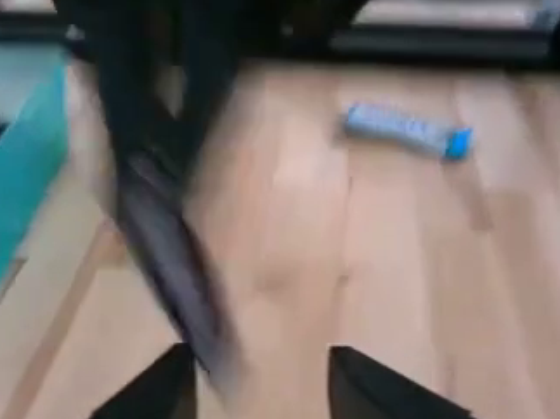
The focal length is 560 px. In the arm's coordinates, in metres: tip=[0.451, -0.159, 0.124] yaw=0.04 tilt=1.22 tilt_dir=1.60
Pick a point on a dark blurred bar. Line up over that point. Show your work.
Dark blurred bar: at (170, 276)
Going straight down, the gripper lands: below the image
Error right in the image ≈ -0.019 m
Error up in the image ≈ 0.014 m
Image right, in the arm's axes = (cos(yaw), sin(yaw)) = (cos(0.04), sin(0.04)) = (0.999, 0.040)
Image up, in the arm's axes = (-sin(yaw), cos(yaw)) = (-0.040, 0.999)
Move = error right * image right + error up * image up = -0.019 * (0.999, 0.040) + 0.014 * (-0.040, 0.999) = (-0.020, 0.013) m
Target = tip + move = (0.451, -0.159) + (-0.020, 0.013) = (0.431, -0.146) m
Distance to move = sqrt((-0.020)^2 + 0.013^2) = 0.024 m
Lined up before the move (within 0.02 m)? 0.024 >= 0.02, so no
